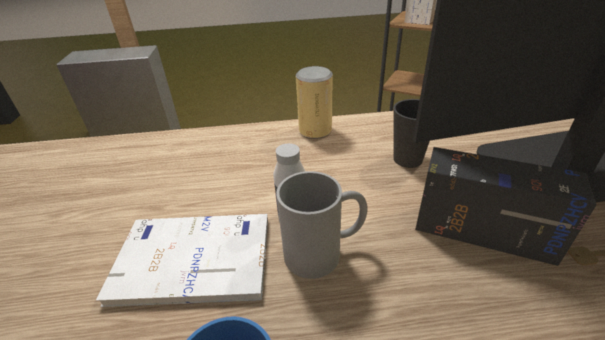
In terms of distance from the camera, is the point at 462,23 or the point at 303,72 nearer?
the point at 462,23

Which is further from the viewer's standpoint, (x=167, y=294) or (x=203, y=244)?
(x=203, y=244)

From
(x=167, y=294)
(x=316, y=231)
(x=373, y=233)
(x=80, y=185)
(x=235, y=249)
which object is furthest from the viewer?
(x=80, y=185)

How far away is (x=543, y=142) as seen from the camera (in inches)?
24.63

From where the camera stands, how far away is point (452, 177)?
0.415 meters

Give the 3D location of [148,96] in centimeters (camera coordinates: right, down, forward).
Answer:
(-83.5, -39.8, 191.9)

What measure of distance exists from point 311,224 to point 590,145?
447 millimetres

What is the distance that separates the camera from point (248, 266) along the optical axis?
432mm

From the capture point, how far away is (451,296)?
0.404 m

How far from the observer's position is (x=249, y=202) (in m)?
0.547

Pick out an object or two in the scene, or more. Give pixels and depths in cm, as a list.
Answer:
- cup (404,135): 56.0 cm
- can (314,102): 63.3 cm
- book (189,262): 44.1 cm
- mug (316,229): 37.9 cm

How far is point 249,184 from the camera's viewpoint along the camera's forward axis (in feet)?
1.906

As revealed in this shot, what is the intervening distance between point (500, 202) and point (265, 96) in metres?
2.519

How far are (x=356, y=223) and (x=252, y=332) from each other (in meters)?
0.201

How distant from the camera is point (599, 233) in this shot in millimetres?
468

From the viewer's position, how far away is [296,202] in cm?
44.3

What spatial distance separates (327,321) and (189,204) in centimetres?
28.3

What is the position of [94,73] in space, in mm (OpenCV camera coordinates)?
(-1071, -498, 1814)
